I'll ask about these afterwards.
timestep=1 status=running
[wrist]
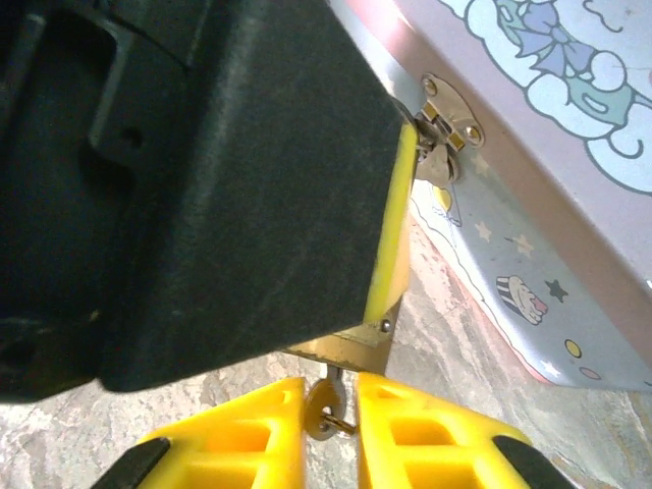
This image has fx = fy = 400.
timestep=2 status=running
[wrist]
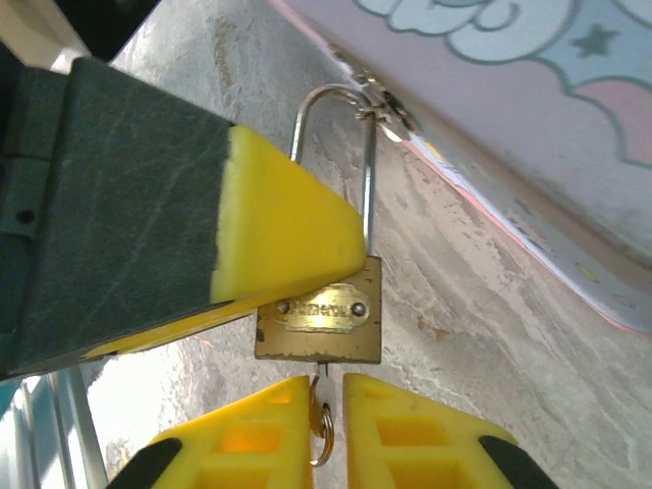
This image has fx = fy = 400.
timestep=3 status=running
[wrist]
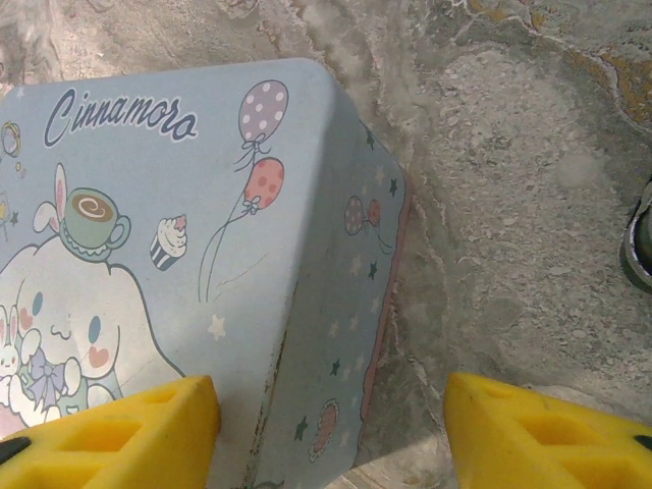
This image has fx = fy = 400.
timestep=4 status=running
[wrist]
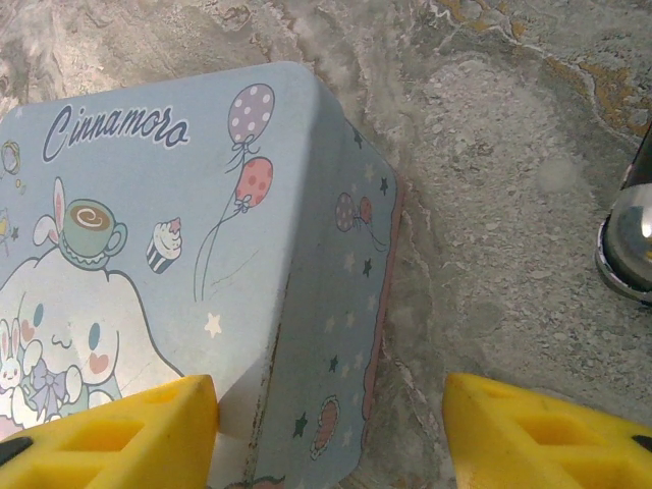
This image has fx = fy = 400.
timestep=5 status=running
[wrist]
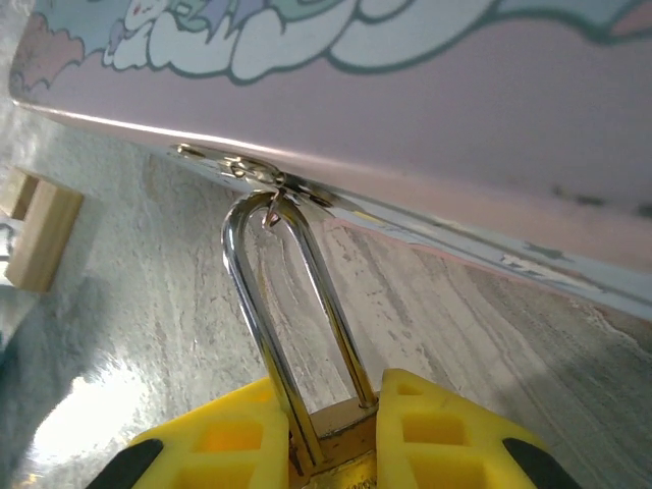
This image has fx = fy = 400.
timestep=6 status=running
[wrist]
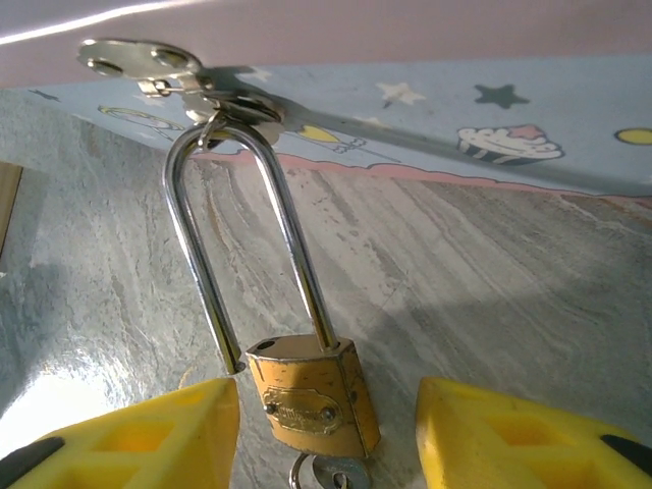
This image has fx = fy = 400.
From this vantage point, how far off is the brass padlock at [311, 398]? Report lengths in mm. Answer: 88 millimeters
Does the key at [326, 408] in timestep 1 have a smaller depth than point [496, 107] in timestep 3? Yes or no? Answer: yes
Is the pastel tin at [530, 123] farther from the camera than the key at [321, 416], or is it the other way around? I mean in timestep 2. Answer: the key
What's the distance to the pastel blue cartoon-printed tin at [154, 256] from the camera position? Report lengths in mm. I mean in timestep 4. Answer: 114 millimeters
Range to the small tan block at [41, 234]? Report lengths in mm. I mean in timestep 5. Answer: 219 millimeters
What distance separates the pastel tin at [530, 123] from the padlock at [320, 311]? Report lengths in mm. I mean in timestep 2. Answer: 56 millimeters
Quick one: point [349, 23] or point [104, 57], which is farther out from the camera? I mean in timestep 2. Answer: point [104, 57]
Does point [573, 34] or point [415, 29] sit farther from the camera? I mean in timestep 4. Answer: point [415, 29]
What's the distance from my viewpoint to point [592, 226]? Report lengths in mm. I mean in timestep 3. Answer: 128 millimeters
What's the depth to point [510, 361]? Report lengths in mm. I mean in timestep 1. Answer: 141 millimeters
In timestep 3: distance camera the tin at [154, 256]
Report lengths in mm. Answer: 112 millimeters
